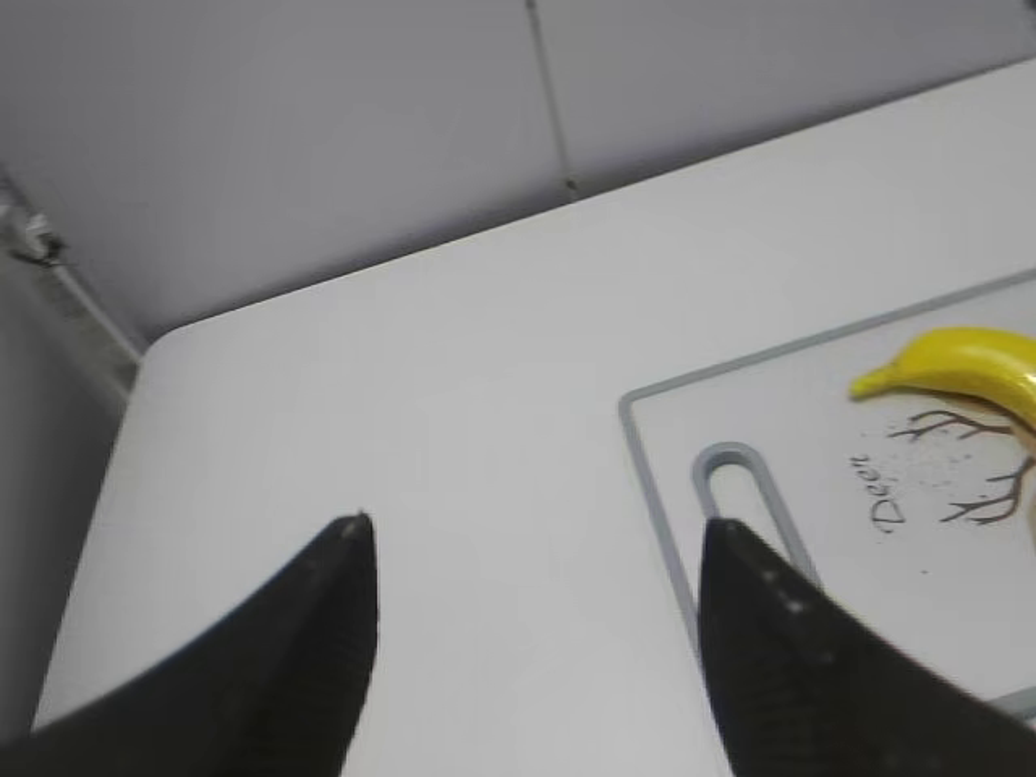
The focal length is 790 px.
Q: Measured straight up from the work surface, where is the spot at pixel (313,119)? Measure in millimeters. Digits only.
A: 128
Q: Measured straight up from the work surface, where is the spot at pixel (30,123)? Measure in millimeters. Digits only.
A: 192
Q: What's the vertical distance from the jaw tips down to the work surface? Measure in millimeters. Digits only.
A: 276
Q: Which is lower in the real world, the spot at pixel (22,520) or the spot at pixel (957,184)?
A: spot at pixel (957,184)
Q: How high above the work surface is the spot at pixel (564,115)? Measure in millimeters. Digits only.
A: 64
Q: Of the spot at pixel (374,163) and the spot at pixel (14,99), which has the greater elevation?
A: spot at pixel (14,99)
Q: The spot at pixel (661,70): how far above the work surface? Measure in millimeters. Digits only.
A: 71
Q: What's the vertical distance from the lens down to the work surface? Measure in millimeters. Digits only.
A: 383
